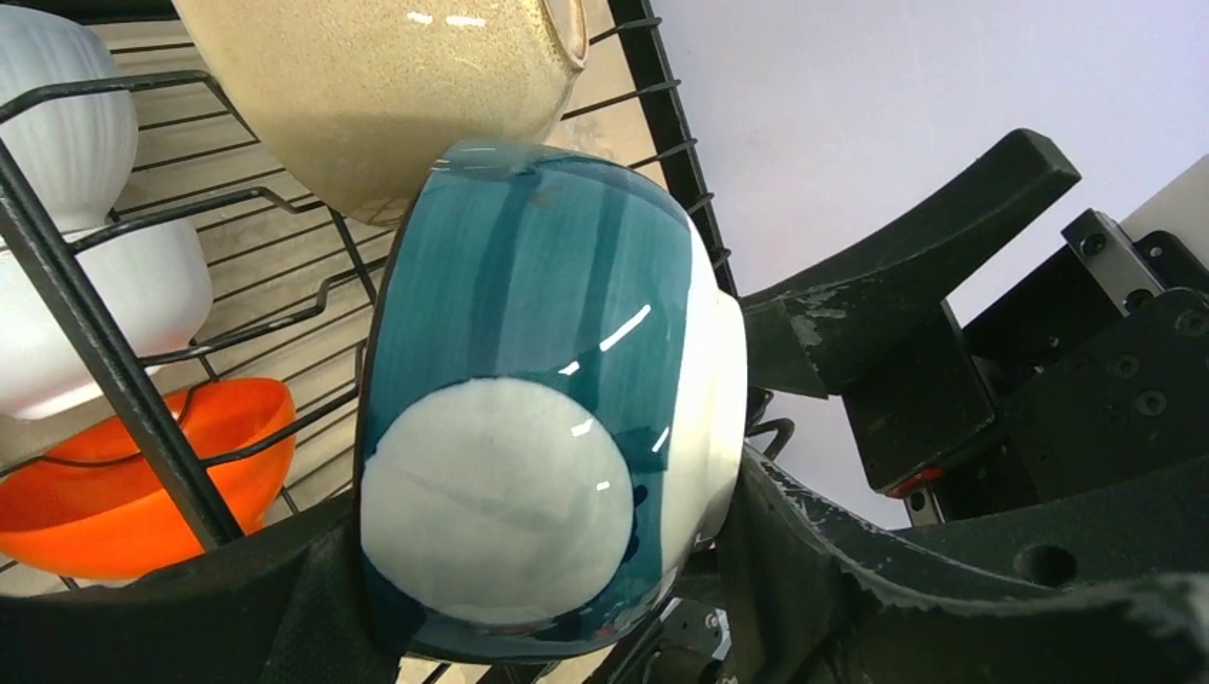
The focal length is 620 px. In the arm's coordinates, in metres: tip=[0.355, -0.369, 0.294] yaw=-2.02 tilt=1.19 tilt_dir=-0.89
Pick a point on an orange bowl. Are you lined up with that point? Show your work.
Orange bowl: pixel (94, 526)
Spot straight below the gripper: (296, 449)
Gap right in the image ≈ -0.069 m
Gap up in the image ≈ -0.027 m
Image right, in the arm's axes = (cos(yaw), sin(yaw)) = (cos(-2.02), sin(-2.02)) = (-0.434, -0.901)
Image up, in the arm's axes = (-sin(yaw), cos(yaw)) = (0.901, -0.434)
Move = gap right × image right + gap up × image up = -0.069 × (-0.434, -0.901) + (-0.027) × (0.901, -0.434) = (0.006, 0.074) m
Goal = tip + move = (0.355, -0.369) + (0.006, 0.074) = (0.361, -0.295) m
Length of the move = √(0.006² + 0.074²) = 0.074 m
Lined up (within 0.02 m)? 0.074 ≥ 0.02, so no
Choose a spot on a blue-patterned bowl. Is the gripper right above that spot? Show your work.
Blue-patterned bowl: pixel (552, 423)
Spot straight below the gripper: (296, 449)
Gap right in the image ≈ -0.044 m (measured parallel to the ground, though from here the point appears right of the landing spot)
Gap up in the image ≈ 0.004 m
Image right, in the arm's axes = (cos(yaw), sin(yaw)) = (cos(-2.02), sin(-2.02)) = (-0.434, -0.901)
Image up, in the arm's axes = (-sin(yaw), cos(yaw)) = (0.901, -0.434)
Move = gap right × image right + gap up × image up = -0.044 × (-0.434, -0.901) + 0.004 × (0.901, -0.434) = (0.023, 0.038) m
Goal = tip + move = (0.355, -0.369) + (0.023, 0.038) = (0.378, -0.331) m
Length of the move = √(0.023² + 0.038²) = 0.044 m
Lined up (within 0.02 m)? 0.044 ≥ 0.02, so no
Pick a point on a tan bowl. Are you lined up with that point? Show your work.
Tan bowl: pixel (362, 81)
Spot straight below the gripper: (296, 449)
Gap right in the image ≈ -0.058 m (measured parallel to the ground, though from here the point appears right of the landing spot)
Gap up in the image ≈ 0.073 m
Image right, in the arm's axes = (cos(yaw), sin(yaw)) = (cos(-2.02), sin(-2.02)) = (-0.434, -0.901)
Image up, in the arm's axes = (-sin(yaw), cos(yaw)) = (0.901, -0.434)
Move = gap right × image right + gap up × image up = -0.058 × (-0.434, -0.901) + 0.073 × (0.901, -0.434) = (0.091, 0.021) m
Goal = tip + move = (0.355, -0.369) + (0.091, 0.021) = (0.446, -0.348) m
Length of the move = √(0.091² + 0.021²) = 0.093 m
Lined up (within 0.02 m)? 0.093 ≥ 0.02, so no
